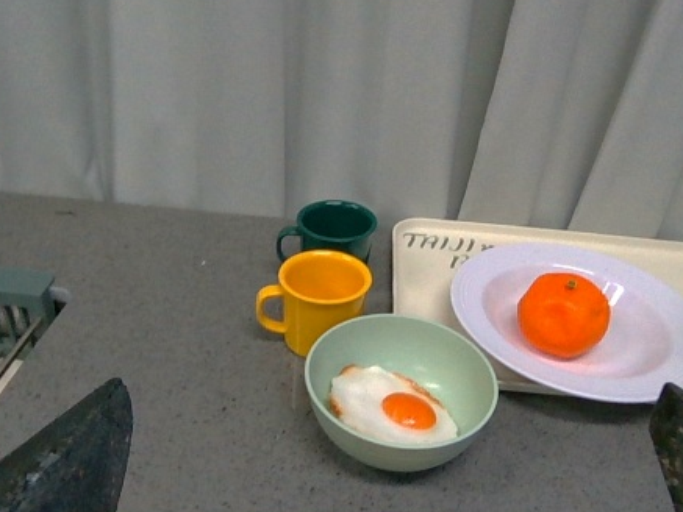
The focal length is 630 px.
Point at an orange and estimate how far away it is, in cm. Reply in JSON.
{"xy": [564, 314], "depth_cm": 51.8}
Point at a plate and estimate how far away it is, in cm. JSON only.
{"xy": [658, 341], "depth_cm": 56.5}
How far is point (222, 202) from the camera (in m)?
0.747
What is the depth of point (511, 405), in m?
0.507
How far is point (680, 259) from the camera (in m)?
0.711
